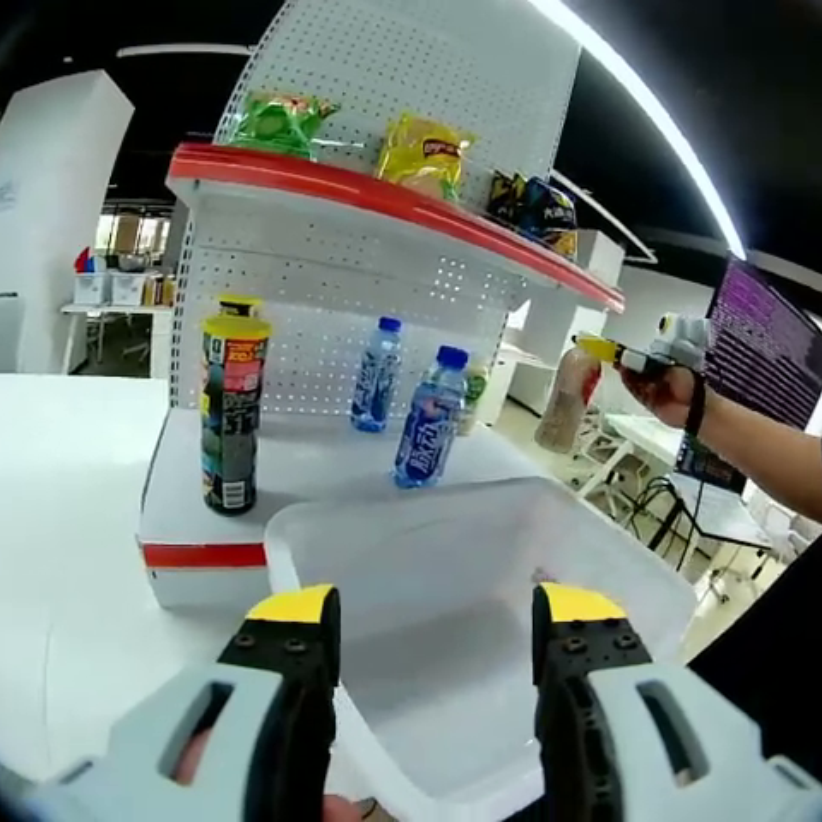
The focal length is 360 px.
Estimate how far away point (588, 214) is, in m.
3.868
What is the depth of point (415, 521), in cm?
39.3
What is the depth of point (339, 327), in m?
0.649
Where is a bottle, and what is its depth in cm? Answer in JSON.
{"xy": [432, 420], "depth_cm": 46.2}
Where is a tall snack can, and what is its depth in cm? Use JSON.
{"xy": [235, 341], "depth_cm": 27.6}
